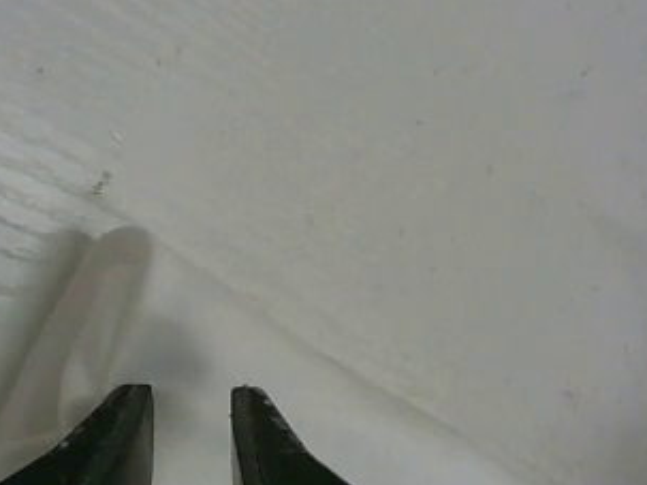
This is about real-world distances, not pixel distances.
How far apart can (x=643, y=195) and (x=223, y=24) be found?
254mm

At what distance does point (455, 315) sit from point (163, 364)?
0.116 metres

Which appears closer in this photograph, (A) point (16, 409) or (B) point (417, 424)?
(A) point (16, 409)

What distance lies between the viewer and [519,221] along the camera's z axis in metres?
0.290

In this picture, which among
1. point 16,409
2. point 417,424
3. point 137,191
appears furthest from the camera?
point 417,424

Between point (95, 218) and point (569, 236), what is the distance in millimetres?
211

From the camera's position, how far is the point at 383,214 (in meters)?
0.228

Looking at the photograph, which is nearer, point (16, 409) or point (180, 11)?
point (16, 409)

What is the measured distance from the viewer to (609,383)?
14.04 inches

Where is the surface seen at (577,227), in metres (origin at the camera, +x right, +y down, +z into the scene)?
(0.093, -0.005, 0.326)

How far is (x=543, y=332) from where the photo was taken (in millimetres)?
306

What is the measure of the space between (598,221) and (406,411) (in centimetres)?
14.3

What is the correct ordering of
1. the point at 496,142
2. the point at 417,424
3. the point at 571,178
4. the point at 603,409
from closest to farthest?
1. the point at 417,424
2. the point at 496,142
3. the point at 571,178
4. the point at 603,409

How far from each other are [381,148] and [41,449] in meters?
0.123

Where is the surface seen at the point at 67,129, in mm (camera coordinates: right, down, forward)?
(-47, -21, 150)

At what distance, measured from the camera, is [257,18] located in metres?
0.190

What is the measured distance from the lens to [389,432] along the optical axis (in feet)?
0.763

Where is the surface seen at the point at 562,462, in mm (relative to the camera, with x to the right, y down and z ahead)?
(90, 84, 323)

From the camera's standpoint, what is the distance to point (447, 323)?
10.06 inches

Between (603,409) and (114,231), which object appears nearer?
(114,231)

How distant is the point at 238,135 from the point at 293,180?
21 mm

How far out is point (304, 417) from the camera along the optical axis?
0.204m

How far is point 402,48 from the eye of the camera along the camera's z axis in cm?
23.4
